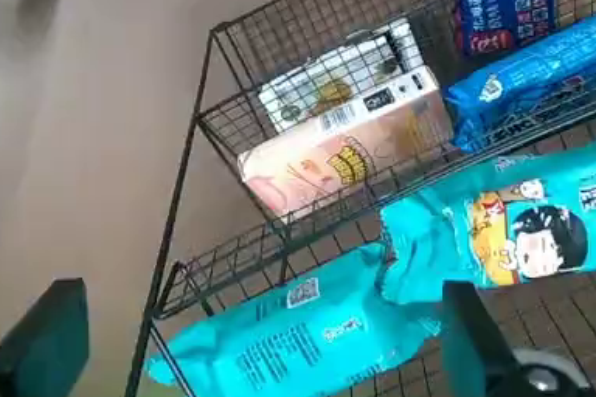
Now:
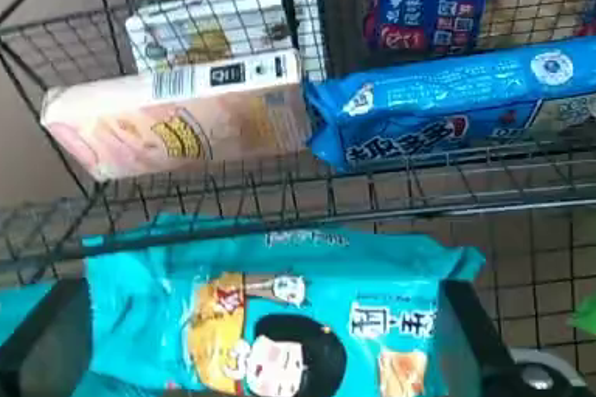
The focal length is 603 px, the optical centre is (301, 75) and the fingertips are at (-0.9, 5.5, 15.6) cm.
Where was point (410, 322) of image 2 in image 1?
out of view
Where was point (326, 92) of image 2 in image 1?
[460, 90]
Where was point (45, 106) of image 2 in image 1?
[241, 167]
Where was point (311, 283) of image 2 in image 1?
[545, 181]
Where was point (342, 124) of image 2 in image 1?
[482, 111]
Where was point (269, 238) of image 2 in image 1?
[498, 167]
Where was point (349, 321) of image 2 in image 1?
[580, 201]
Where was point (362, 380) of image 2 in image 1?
out of view
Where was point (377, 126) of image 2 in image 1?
[511, 105]
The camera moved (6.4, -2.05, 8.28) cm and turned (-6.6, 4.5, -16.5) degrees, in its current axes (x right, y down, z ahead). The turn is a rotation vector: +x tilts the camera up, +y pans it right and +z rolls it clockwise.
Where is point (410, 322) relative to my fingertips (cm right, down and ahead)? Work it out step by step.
Match in image 1: out of view, so can't triangulate
Depth by eye ≈ 16.9 cm
Right of the camera = (x − centre x) × depth ÷ focal length = (410 − 301) × 16.9 ÷ 603 = 3.1 cm
Down from the camera = (y − centre y) × depth ÷ focal length = (322 − 75) × 16.9 ÷ 603 = 6.9 cm
From the fingertips = (right, down, depth) − fingertips = (3.1, 6.9, 16.9) − (-0.9, 5.5, 15.6) = (4.0, 1.4, 1.3) cm
Would the fingertips close on that exact spot? maybe
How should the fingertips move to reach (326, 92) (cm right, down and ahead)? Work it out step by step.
Match in image 1: (460, 90)
Lens distortion: small
Corrected for the turn = (460, 90) rotated by (6.6, -4.5, 16.5) degrees = (410, 59)
Shift in x = 410 − 326 = 84 px
Pixels from centre = 410 − 301 = 109 px
Depth = (focal length × move right − pixels from centre × move ahead) ÷ shift = (603 × 6.4 − 109 × 8.28) ÷ 84 = (3859.2 − 902.52) ÷ 84 = 2956.68 ÷ 84 = 35.2 cm
Right of the camera = (x − centre x) × depth ÷ focal length = (326 − 301) × 35.2 ÷ 603 = 1.5 cm
Down from the camera = (y − centre y) × depth ÷ focal length = (92 − 75) × 35.2 ÷ 603 = 1.0 cm
From the fingertips = (right, down, depth) − fingertips = (1.5, 1.0, 35.2) − (-0.9, 5.5, 15.6) = (2.4, -4.5, 19.6) cm
Would the fingertips close on that exact spot? no
